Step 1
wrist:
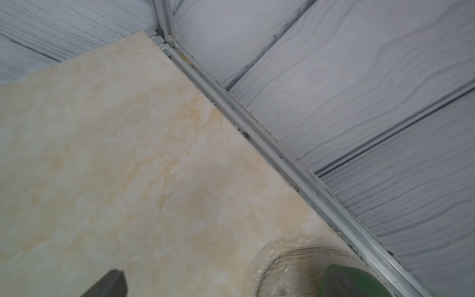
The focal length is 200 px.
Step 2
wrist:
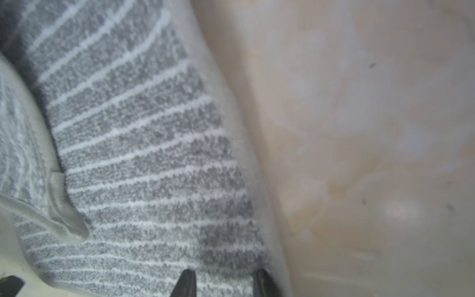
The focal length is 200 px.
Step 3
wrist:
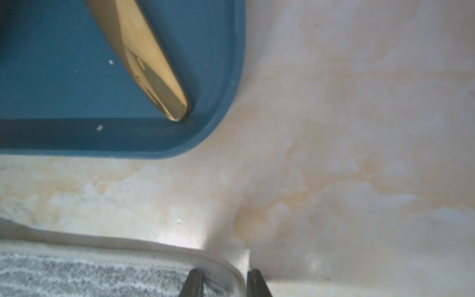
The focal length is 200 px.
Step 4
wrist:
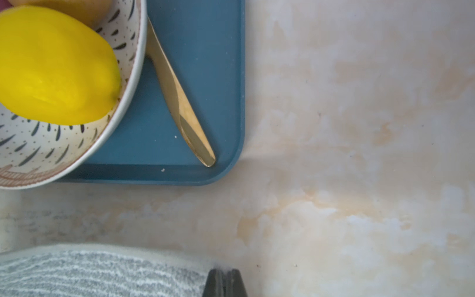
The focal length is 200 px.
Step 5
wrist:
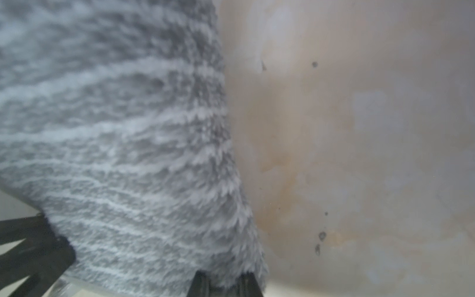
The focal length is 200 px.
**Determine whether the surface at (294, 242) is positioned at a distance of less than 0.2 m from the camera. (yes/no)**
Yes

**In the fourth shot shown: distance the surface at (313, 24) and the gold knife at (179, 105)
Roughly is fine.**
0.11 m

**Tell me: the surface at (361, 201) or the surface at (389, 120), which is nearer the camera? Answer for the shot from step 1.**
The surface at (389, 120)

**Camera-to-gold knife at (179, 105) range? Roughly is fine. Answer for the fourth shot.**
0.15 m

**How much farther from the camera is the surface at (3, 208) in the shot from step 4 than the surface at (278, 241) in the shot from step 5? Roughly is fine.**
0.10 m

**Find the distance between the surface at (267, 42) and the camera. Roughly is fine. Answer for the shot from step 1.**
0.28 m

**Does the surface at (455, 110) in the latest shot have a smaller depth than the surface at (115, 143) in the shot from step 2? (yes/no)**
Yes

